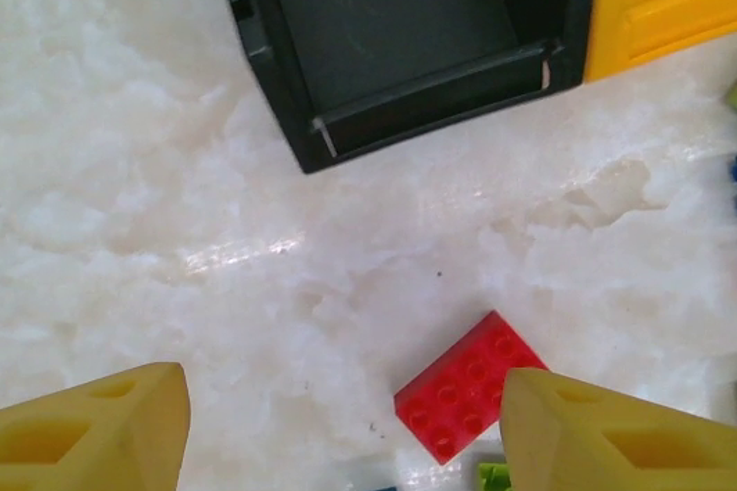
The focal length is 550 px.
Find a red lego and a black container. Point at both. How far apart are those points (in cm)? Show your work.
Red lego: at (449, 404), depth ≈ 23.4 cm
Black container: at (412, 6), depth ≈ 25.0 cm
Difference in the image plane ≈ 17.7 cm
Depth difference = 25.0 - 23.4 = 1.6 cm
Distance = sqrt(difference in the image plane^2 + depth difference^2) = sqrt(17.7^2 + 1.6^2) = 17.8 cm
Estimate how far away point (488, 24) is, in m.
0.248
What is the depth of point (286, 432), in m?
0.260
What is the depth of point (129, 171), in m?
0.263
